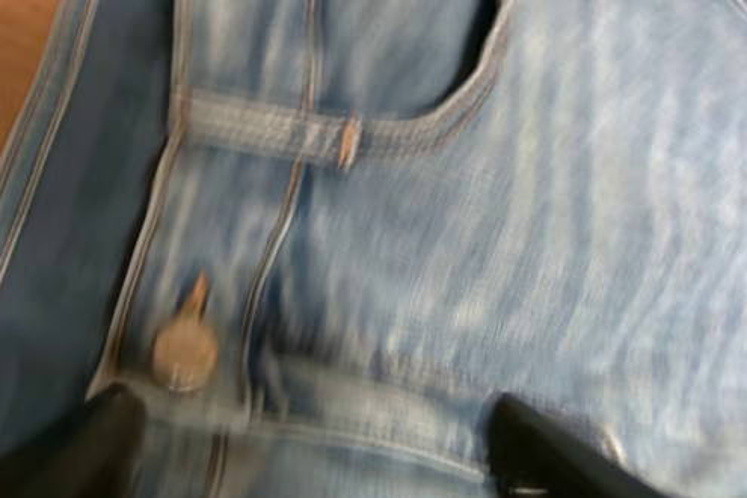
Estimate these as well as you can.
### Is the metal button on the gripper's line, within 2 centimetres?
No

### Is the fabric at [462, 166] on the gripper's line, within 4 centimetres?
No

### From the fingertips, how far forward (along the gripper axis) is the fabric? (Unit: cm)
9.7 centimetres

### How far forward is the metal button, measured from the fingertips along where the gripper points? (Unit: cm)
4.7 centimetres

